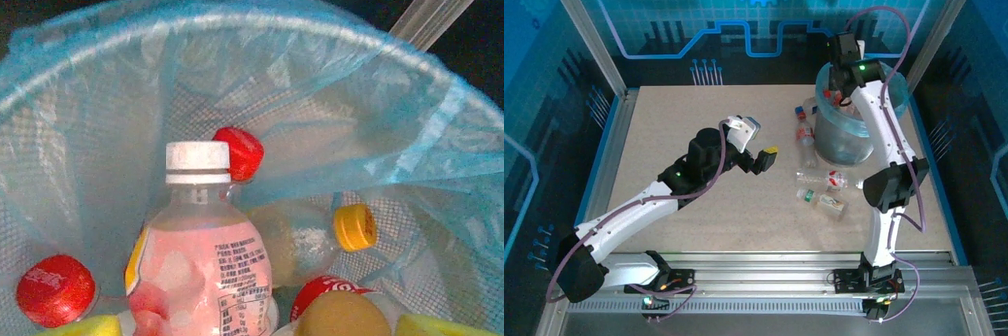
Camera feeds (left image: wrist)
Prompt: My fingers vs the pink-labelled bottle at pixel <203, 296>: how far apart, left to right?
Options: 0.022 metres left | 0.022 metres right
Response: 0.022 metres left

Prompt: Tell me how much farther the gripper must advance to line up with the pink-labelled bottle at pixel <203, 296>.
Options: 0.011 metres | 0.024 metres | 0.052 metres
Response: 0.052 metres

